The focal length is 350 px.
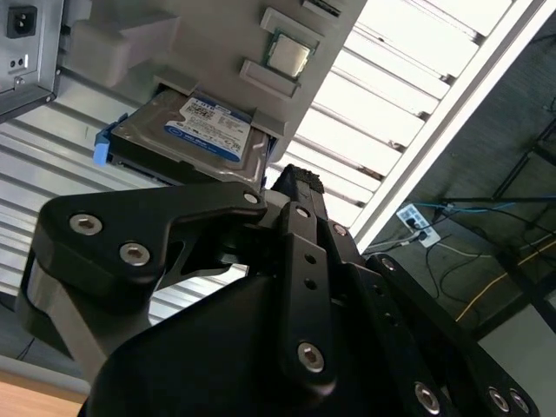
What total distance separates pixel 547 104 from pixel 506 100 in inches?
5.39

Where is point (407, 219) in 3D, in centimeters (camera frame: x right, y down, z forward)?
(53.3, 5.0, 139.7)

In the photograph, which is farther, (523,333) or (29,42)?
(523,333)

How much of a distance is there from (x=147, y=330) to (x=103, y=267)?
1.5 centimetres

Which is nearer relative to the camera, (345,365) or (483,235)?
(345,365)

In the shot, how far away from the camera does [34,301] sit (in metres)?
0.077

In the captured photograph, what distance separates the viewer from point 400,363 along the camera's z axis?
70mm

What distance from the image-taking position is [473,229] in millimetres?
1386

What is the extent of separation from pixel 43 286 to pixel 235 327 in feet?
0.139

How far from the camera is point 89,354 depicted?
2.54 inches

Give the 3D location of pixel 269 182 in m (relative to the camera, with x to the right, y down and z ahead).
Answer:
(-0.008, -0.028, 0.403)

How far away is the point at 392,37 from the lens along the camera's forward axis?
317 millimetres

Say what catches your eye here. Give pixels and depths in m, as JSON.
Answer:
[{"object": "disk", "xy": [204, 131], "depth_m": 0.268}]

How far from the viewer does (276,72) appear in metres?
0.325

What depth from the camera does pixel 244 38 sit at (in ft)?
1.029

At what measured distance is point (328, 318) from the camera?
75 mm

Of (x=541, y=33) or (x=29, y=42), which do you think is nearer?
(x=29, y=42)

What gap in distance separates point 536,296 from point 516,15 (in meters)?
1.251
